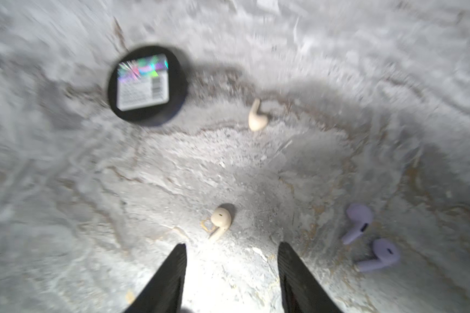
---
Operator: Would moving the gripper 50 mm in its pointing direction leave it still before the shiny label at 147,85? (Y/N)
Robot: Y
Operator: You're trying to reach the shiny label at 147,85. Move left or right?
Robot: Hmm, left.
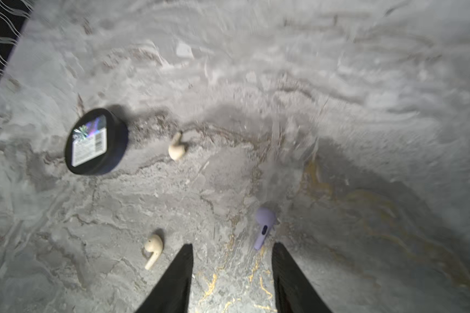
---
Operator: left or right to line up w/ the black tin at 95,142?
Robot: Left.
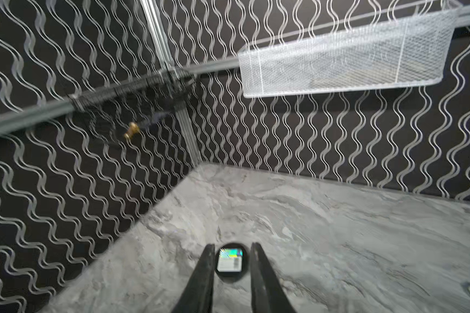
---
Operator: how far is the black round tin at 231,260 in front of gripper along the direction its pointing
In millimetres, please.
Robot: 212 mm along the approach axis.
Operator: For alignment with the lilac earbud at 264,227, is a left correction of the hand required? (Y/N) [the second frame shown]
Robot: N
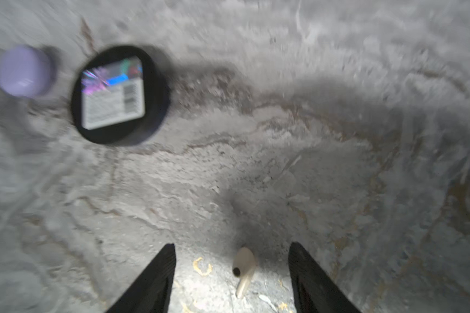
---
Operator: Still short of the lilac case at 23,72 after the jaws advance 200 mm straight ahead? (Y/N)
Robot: N
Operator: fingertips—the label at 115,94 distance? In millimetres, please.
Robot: The label at 115,94 is 145 mm away.
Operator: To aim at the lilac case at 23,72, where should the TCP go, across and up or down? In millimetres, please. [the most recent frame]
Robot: 207 mm left and 73 mm up, then it's aligned.
